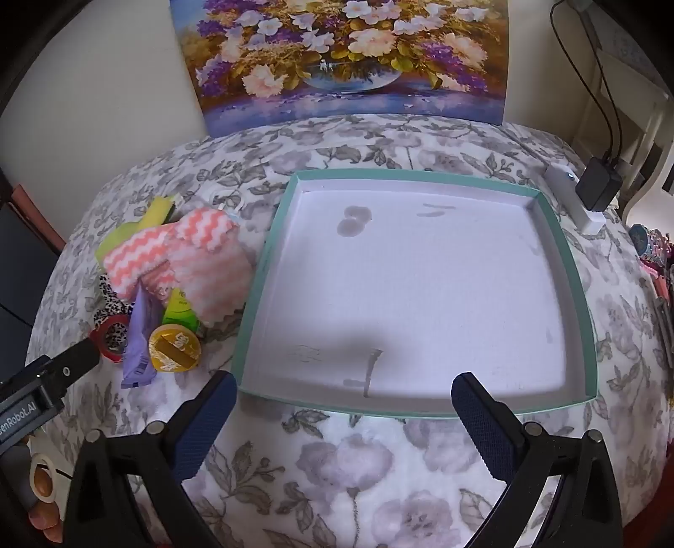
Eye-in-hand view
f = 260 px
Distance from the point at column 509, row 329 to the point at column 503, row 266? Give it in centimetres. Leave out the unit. 6.4
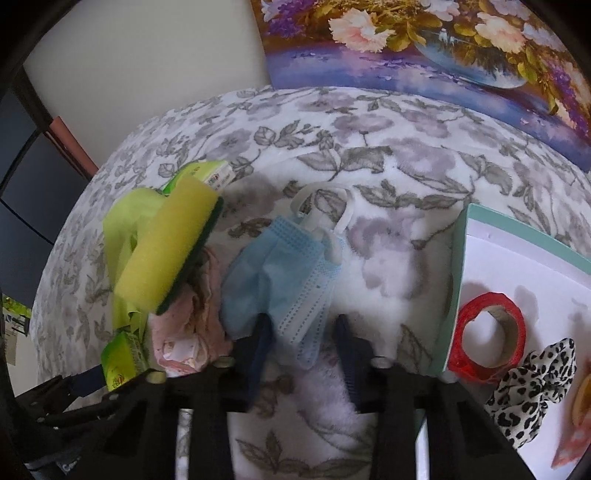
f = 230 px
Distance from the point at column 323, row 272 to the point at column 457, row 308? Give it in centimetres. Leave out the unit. 7.7
